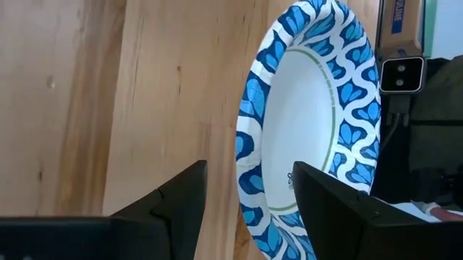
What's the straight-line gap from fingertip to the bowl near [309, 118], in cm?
12.6 cm.

